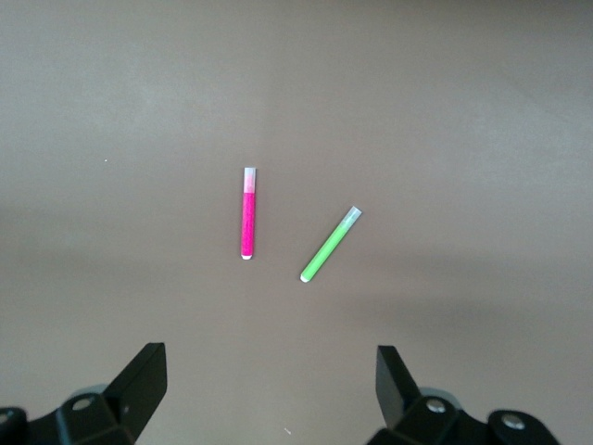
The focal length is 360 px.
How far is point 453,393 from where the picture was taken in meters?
0.563

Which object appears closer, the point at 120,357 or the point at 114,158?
the point at 114,158

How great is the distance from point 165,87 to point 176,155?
9.4 cm

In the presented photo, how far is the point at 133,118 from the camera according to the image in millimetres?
507

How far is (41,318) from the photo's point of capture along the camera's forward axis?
56.0cm

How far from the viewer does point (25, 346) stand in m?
0.569

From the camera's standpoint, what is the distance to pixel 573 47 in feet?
1.570

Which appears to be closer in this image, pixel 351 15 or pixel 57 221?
pixel 351 15

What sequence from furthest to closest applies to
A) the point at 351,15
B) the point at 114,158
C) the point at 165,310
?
the point at 165,310, the point at 114,158, the point at 351,15

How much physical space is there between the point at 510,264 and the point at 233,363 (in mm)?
447

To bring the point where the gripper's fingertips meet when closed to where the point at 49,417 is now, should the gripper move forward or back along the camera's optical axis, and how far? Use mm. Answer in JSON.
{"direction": "back", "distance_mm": 57}

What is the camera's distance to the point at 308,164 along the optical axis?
0.511 m

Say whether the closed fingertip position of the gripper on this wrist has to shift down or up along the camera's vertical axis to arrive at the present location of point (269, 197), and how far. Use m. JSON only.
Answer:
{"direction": "up", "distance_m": 0.099}

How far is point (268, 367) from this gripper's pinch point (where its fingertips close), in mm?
435

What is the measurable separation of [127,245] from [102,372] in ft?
0.716

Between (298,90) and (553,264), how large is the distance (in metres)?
0.451

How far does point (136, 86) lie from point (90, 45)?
0.083 m

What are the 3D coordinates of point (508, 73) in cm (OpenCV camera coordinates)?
(28.6, -20.5, 48.5)

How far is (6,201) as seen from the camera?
53.2cm

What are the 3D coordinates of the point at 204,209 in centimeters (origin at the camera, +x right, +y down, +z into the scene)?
(-13.9, -2.0, 52.6)

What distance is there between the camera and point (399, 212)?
519 mm

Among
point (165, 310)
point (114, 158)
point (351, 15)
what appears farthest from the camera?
point (165, 310)

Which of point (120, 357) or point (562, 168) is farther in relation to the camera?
point (120, 357)

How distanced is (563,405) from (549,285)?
20.3 cm

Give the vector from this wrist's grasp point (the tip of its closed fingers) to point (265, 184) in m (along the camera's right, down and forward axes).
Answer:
(-0.037, -0.116, 0.353)

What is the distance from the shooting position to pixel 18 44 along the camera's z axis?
495mm

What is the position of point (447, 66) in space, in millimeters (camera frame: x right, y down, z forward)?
(202, -215, 486)
